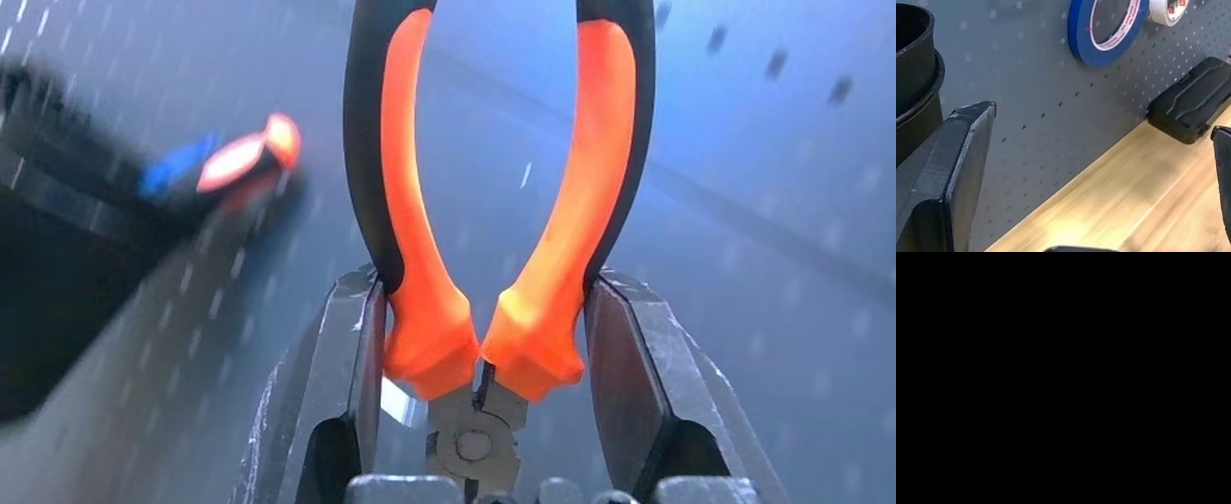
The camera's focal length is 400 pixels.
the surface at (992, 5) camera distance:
27.3 cm
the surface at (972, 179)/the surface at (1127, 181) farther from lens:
the surface at (1127, 181)
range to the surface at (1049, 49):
33.3 cm
